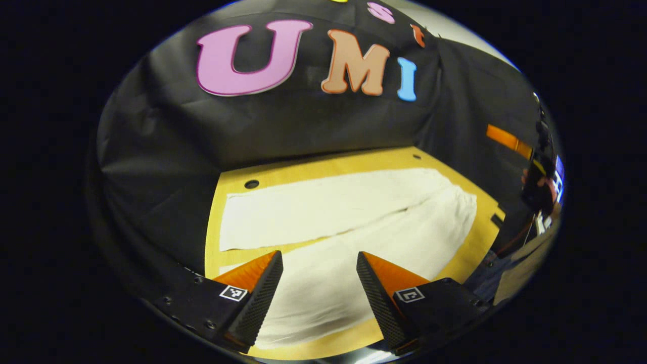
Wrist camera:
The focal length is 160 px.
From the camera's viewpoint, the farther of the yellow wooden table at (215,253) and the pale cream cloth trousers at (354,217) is the pale cream cloth trousers.
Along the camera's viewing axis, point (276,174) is 59.0 centimeters out.
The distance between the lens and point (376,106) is 58.1 centimeters.
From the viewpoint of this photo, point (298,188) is 52.3 centimeters away.
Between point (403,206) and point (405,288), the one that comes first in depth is point (405,288).
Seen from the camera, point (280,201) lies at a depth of 46.9 centimeters.
